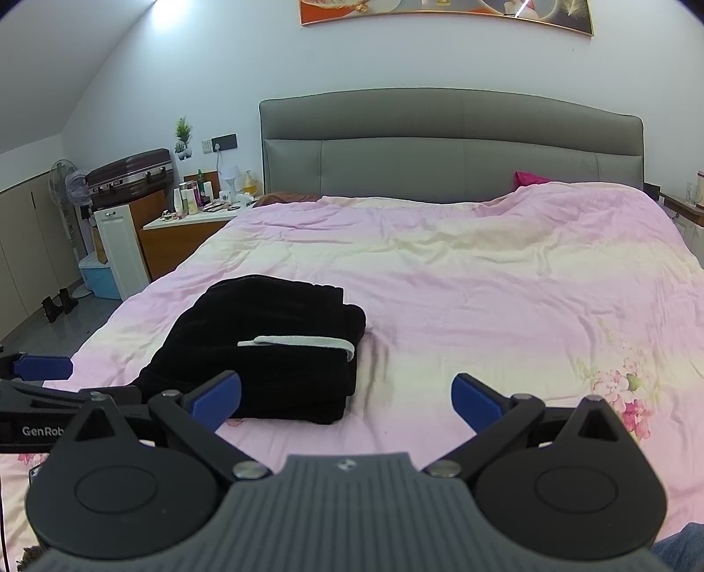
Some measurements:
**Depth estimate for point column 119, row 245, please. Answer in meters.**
In camera coordinates, point column 119, row 245 has a depth of 1.614m.

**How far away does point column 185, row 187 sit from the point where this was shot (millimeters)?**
Point column 185, row 187 is at a depth of 1551mm.

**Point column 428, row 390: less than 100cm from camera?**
Yep.

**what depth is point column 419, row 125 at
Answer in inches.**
The estimated depth of point column 419, row 125 from the camera is 49.6in.

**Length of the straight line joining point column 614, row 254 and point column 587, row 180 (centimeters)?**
A string stretched from point column 614, row 254 to point column 587, row 180 would measure 62.0cm.

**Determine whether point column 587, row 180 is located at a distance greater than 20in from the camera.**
Yep.

